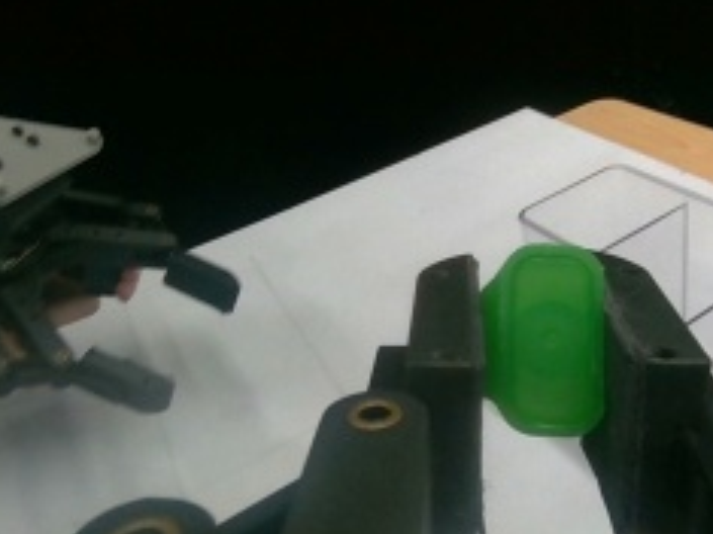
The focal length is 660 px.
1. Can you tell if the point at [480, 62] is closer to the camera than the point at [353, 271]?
no
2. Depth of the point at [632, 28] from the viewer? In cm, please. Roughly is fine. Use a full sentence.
The depth of the point at [632, 28] is 130 centimetres.
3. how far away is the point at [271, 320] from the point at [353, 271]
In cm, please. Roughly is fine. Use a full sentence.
The distance separating the point at [353, 271] and the point at [271, 320] is roughly 6 centimetres.
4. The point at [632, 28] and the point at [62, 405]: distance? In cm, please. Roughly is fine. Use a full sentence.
The distance separating the point at [632, 28] and the point at [62, 405] is roughly 129 centimetres.
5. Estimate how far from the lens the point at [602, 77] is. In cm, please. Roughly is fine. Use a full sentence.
The estimated depth of the point at [602, 77] from the camera is 132 centimetres.
